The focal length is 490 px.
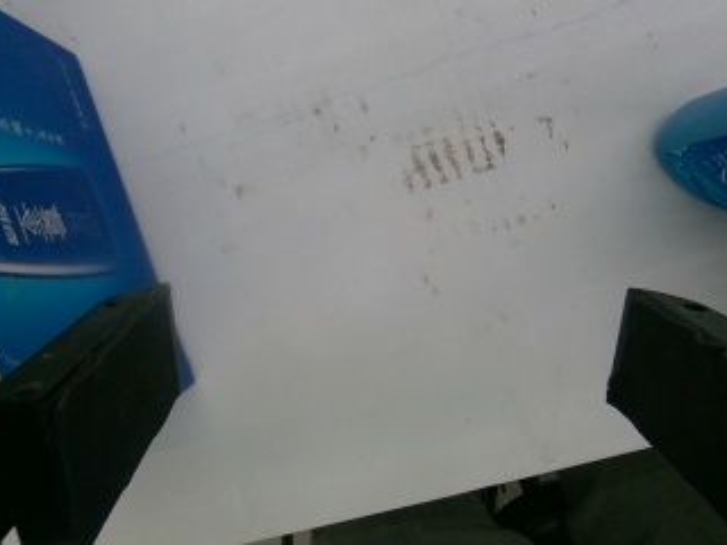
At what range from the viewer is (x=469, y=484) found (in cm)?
36.8

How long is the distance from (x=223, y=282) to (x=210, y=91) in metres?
0.133

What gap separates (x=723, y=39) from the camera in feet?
1.072

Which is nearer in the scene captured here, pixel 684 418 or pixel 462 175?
pixel 684 418

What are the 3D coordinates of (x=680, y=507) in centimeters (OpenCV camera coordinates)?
(29.5, 22.0, 46.9)

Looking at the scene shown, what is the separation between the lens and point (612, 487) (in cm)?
50.2

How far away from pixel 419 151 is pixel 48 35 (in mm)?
269

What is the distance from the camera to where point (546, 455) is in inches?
14.31

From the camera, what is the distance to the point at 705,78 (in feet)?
1.082

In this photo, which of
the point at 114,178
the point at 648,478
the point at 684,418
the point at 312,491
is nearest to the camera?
the point at 684,418

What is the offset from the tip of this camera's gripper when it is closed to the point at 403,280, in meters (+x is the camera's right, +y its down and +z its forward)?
(0.023, -0.002, 0.235)

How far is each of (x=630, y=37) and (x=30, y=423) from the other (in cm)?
38.5

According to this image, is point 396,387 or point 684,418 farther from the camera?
point 396,387

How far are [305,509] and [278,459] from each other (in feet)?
0.147

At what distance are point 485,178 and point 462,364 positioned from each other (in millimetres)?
132

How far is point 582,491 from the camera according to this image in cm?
52.7

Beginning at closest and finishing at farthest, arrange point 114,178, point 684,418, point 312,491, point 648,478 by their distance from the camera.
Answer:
point 684,418 < point 114,178 < point 312,491 < point 648,478

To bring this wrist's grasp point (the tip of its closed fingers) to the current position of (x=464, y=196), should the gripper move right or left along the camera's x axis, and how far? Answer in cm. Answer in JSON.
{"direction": "right", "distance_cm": 6.4}

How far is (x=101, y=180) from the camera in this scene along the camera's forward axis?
1.019ft

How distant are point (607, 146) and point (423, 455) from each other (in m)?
0.252

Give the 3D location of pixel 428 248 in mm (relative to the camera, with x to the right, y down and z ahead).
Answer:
(45, -17, 346)

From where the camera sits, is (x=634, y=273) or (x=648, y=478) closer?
(x=634, y=273)

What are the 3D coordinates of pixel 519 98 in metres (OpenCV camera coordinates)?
(0.103, -0.116, 0.333)

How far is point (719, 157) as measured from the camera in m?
0.284

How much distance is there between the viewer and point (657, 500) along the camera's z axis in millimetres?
478

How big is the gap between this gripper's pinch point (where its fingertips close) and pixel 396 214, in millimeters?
235

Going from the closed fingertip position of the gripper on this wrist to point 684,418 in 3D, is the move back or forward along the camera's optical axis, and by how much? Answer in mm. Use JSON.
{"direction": "back", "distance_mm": 33}
